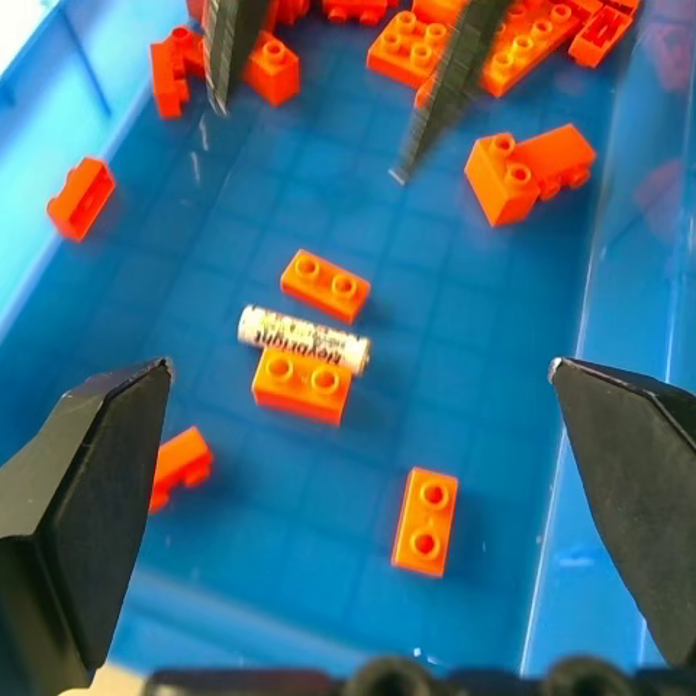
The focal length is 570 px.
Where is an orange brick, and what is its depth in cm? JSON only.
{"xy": [427, 514], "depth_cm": 17.4}
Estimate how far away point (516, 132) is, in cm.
24.4
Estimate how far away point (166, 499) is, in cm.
17.9
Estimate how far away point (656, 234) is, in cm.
17.5
